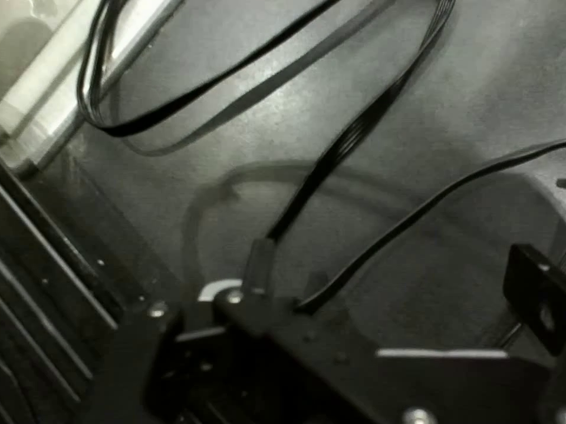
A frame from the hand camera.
Prompt: Camera distance of the spot at pixel (544, 229)? A rough figure will do.
Response: 18 cm

Prompt: From where the camera sits, does the spot at pixel (45, 246) lie nearer than the spot at pixel (29, 151)? Yes or no?
Response: Yes

Prompt: The spot at pixel (557, 217) and the spot at pixel (35, 32): which one is nearer to the camera?
Response: The spot at pixel (557, 217)

Prompt: Tell me the distance from the camera to the spot at pixel (147, 347). A rough figure will do.
Response: 10 cm

Prompt: From the camera, how far is the spot at pixel (565, 354)? A rough figure will do.
Response: 8 cm

Prompt: Between the spot at pixel (557, 217) and the spot at pixel (29, 151), what's the distance? A rough figure will do.
Response: 26 cm

